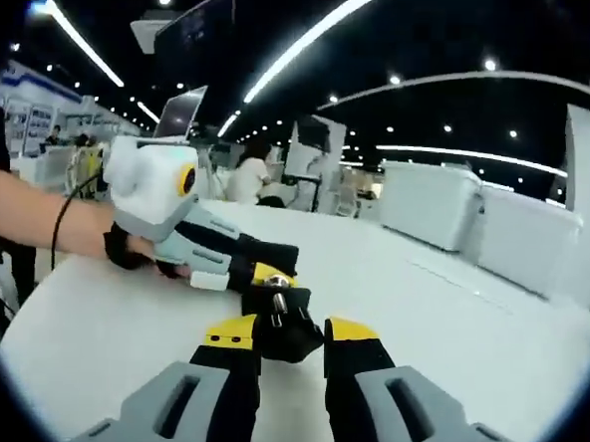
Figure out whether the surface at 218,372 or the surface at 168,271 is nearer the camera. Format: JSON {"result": "surface at 218,372"}
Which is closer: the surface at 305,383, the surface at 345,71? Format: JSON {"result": "surface at 305,383"}
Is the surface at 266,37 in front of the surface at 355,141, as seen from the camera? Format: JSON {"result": true}
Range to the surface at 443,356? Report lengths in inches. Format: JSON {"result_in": 5.1}
